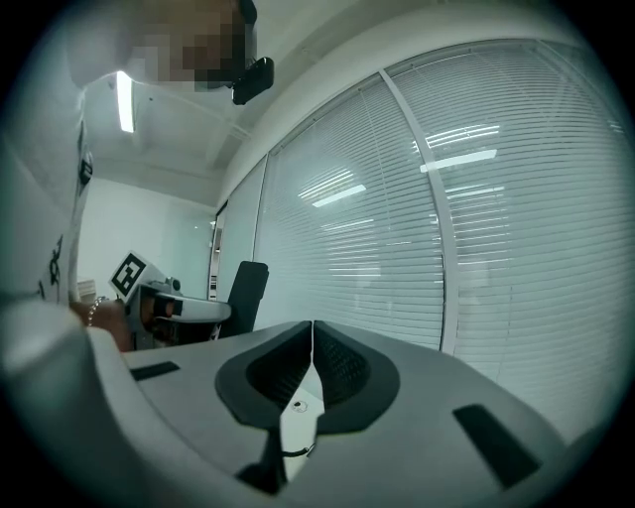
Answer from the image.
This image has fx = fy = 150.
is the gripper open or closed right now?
looks closed, the tips meet

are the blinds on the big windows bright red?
no, they're whitish grey

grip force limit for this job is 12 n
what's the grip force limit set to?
12 n

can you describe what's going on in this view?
it's a fisheye view of an office-like room, with a grey and black gripper in front that seems to have a white pointed piece between its jaws. big glass panels with closed blinds run along the right side. a person leans in at the left, near a device with a black and white square marker and a dark chair back.

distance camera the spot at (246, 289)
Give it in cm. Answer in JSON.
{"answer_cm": 19.1}

